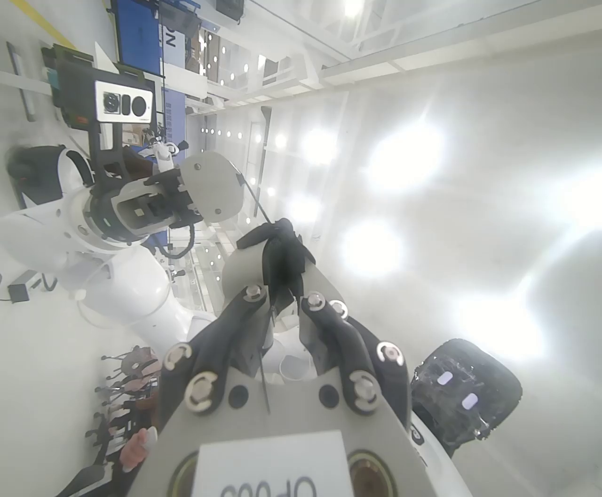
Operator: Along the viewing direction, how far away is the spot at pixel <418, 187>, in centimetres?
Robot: That's 366.9 centimetres.
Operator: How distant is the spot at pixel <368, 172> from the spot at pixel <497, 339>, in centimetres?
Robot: It comes to 356.2 centimetres.
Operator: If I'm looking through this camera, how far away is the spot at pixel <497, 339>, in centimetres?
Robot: Somewhere near 331.1 centimetres.
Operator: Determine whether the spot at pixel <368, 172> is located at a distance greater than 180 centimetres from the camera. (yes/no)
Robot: yes
